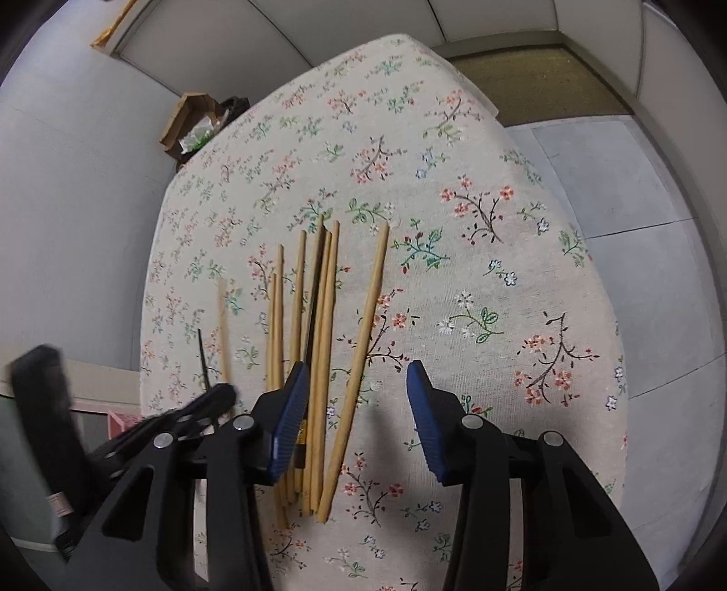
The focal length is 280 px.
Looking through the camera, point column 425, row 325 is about 7.0 inches away.
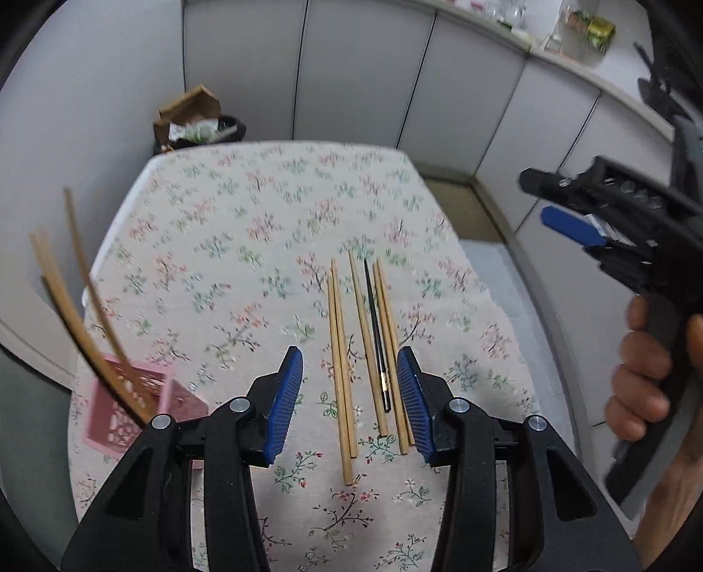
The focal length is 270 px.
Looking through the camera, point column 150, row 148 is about 20.5 inches away.
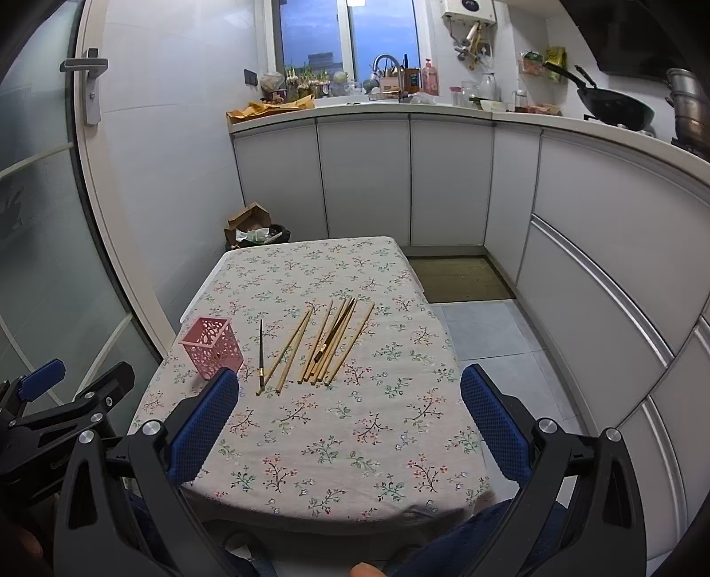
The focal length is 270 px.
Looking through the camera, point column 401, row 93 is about 47.7 inches away.
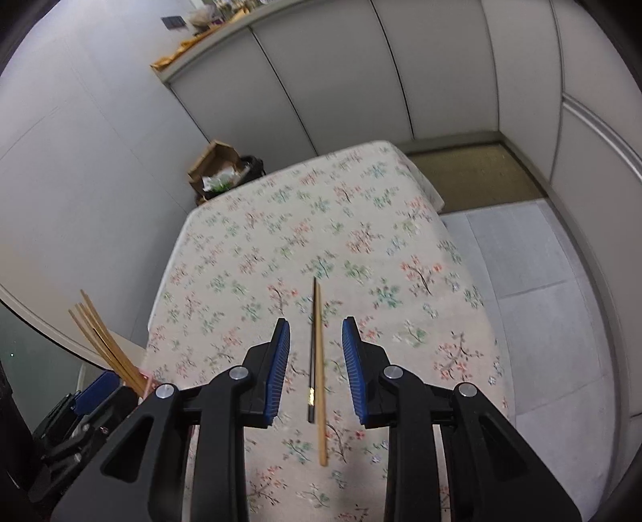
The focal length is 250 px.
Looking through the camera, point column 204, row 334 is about 15.0 inches away.
